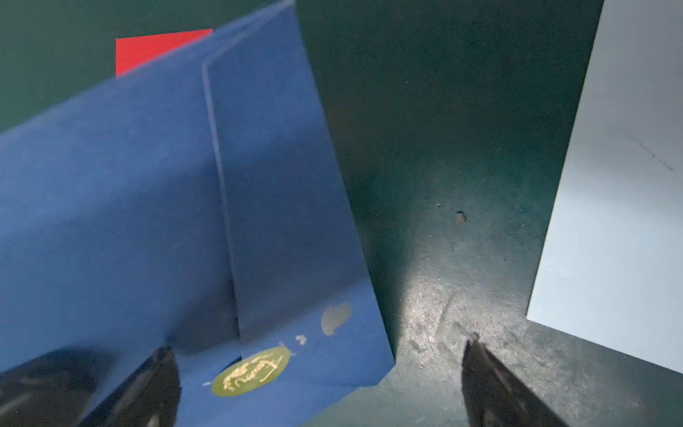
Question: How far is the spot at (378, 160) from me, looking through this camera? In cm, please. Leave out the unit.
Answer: 22.3

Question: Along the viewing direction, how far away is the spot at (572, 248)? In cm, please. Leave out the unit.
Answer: 19.0

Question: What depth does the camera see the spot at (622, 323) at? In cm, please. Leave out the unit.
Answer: 18.6

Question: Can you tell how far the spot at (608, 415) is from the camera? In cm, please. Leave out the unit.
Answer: 19.4

